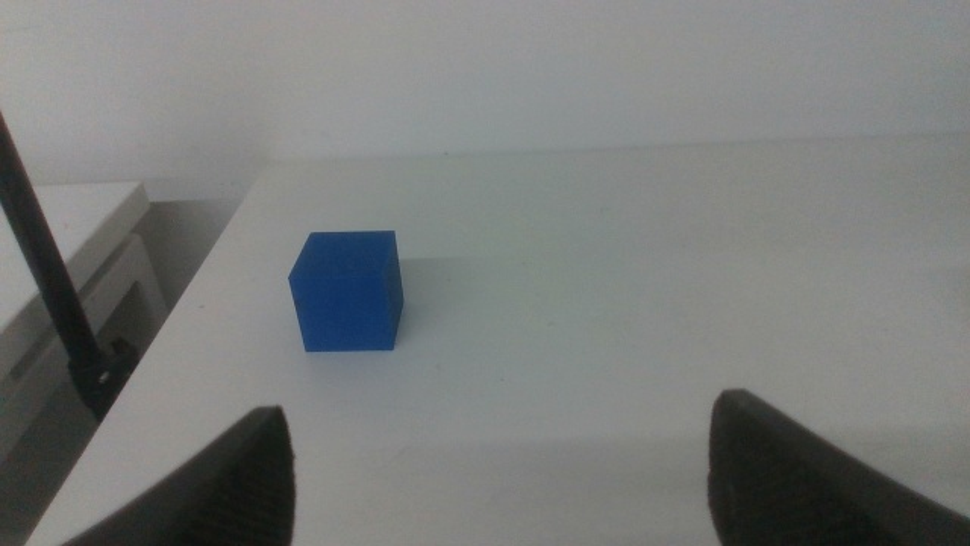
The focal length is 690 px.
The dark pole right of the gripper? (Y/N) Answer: N
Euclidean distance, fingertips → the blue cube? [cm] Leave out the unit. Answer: 26.1
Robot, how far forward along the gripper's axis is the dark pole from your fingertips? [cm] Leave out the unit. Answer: 27.6
